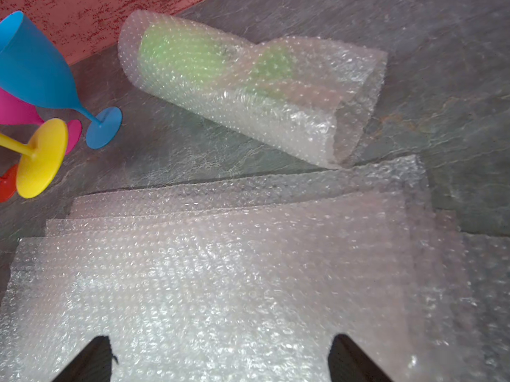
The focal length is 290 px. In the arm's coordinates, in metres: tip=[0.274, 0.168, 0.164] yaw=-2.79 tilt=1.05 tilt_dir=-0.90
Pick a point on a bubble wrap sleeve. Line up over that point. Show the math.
Bubble wrap sleeve: at (298, 120)
Going straight down, the gripper lands at: (303, 359)
Offset right in the picture ≈ 0.027 m
Offset up in the picture ≈ 0.147 m
Picture right, in the arm's axes = (cos(yaw), sin(yaw)) = (cos(-2.79), sin(-2.79)) = (-0.939, -0.344)
Picture up, in the arm's axes = (-sin(yaw), cos(yaw)) = (0.344, -0.939)
Move = offset right · picture right + offset up · picture up = 0.027 · (-0.939, -0.344) + 0.147 · (0.344, -0.939) = (0.025, -0.147) m
Goal = tip + move = (0.274, 0.168) + (0.025, -0.147) = (0.299, 0.021) m
Length of the move = √(0.025² + (-0.147)²) = 0.149 m
Lined up before moving (within 0.02 m)? 0.149 ≥ 0.02, so no
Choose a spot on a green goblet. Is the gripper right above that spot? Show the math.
Green goblet: at (179, 54)
Going straight down, the gripper lands at: (303, 359)
Offset right in the picture ≈ -0.078 m
Offset up in the picture ≈ 0.262 m
Picture right, in the arm's axes = (cos(yaw), sin(yaw)) = (cos(-2.79), sin(-2.79)) = (-0.939, -0.344)
Picture up, in the arm's axes = (-sin(yaw), cos(yaw)) = (0.344, -0.939)
Move = offset right · picture right + offset up · picture up = -0.078 · (-0.939, -0.344) + 0.262 · (0.344, -0.939) = (0.163, -0.219) m
Goal = tip + move = (0.274, 0.168) + (0.163, -0.219) = (0.437, -0.051) m
Length of the move = √(0.163² + (-0.219)²) = 0.273 m
Lined up (within 0.02 m)? 0.273 ≥ 0.02, so no
